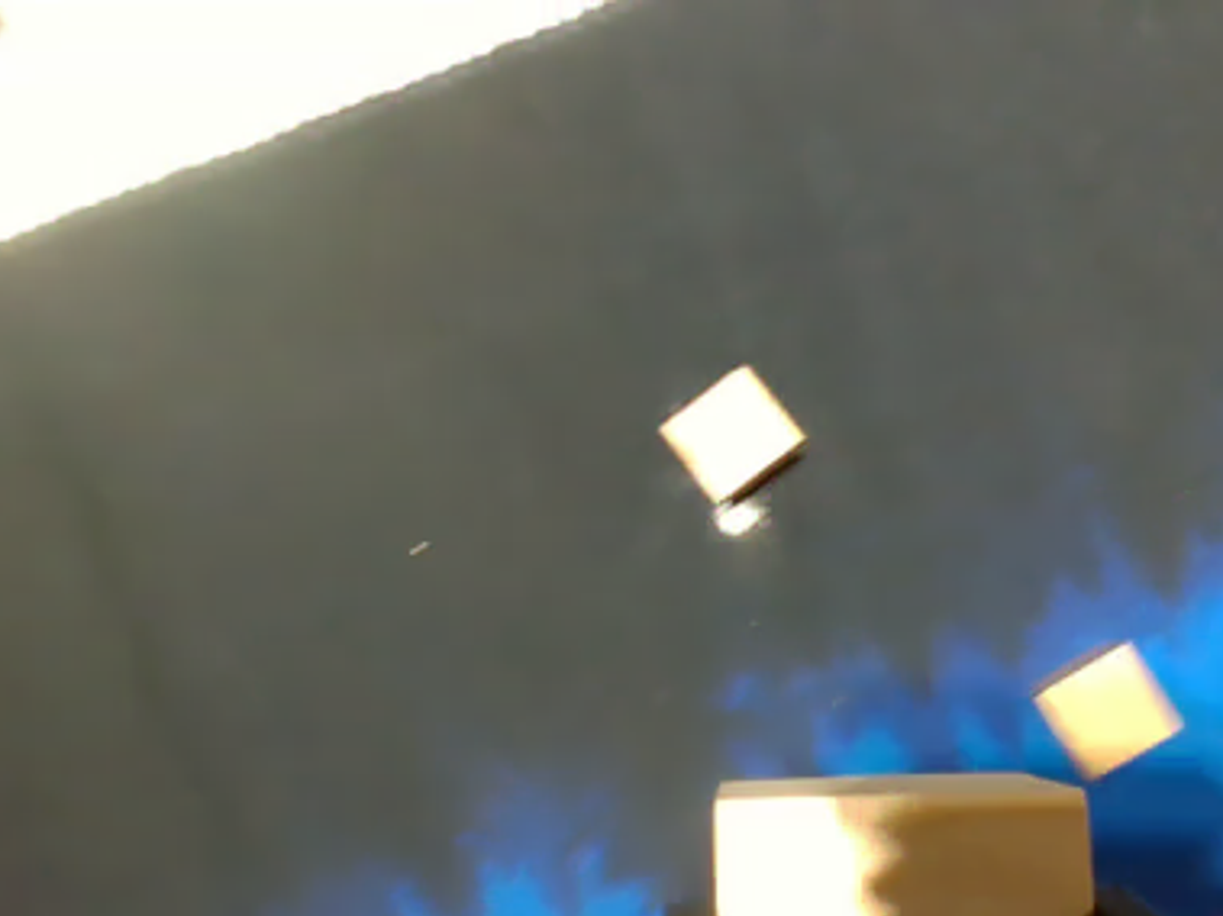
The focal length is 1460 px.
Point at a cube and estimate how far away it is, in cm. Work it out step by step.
Position in the image: (1105, 707)
Opposite edges: (1077, 662), (1135, 756)
Apparent size = √((1135 - 1077)² + (756 - 662)²) = 110 px
Actual size ≈ 3.2 cm
Distance = focal length × actual size / apparent size = 1460 × 3.2 / 110 = 42.5 cm
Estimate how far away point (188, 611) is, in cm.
49.3
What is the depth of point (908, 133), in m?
0.471
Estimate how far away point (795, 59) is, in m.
0.475
